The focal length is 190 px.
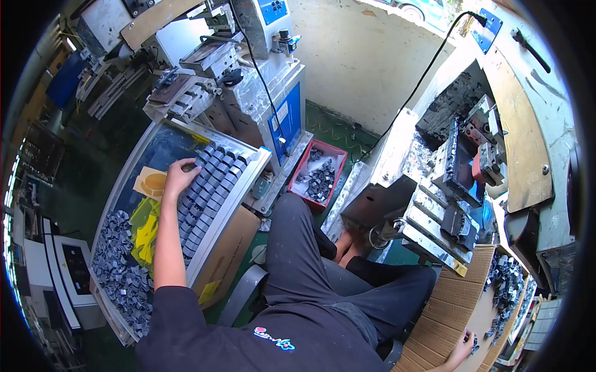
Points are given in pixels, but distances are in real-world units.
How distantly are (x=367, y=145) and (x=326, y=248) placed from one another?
2.912ft

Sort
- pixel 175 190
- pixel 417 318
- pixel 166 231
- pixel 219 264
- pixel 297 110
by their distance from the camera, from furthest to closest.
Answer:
1. pixel 297 110
2. pixel 219 264
3. pixel 417 318
4. pixel 175 190
5. pixel 166 231

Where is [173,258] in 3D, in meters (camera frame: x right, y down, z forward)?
(-0.257, 0.143, 0.345)

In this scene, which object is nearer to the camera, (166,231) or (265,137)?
(166,231)

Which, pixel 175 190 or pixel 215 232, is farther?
pixel 215 232

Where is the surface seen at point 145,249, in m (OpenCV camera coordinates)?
(-0.506, 0.196, 0.502)

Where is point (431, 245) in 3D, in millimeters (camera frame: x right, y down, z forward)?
(249, 94, 263)

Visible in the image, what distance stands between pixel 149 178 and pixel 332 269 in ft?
2.473

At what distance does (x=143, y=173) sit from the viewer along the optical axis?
0.584 metres

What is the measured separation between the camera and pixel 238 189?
50.8 centimetres

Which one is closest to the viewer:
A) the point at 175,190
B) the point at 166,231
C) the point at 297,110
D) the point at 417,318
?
the point at 166,231

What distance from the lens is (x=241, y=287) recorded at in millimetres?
481

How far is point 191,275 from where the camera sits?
451mm

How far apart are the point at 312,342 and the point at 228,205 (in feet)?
1.289

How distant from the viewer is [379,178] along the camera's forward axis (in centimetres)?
51.1

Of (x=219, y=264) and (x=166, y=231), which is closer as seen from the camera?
(x=166, y=231)

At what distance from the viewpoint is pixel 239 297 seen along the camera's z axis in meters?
0.469

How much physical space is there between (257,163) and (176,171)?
0.231 m

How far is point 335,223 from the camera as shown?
103.1cm

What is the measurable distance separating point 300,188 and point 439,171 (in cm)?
83.7

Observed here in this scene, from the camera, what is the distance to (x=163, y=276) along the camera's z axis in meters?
0.310

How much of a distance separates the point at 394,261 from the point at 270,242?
879 millimetres

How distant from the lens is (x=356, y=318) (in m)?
0.388
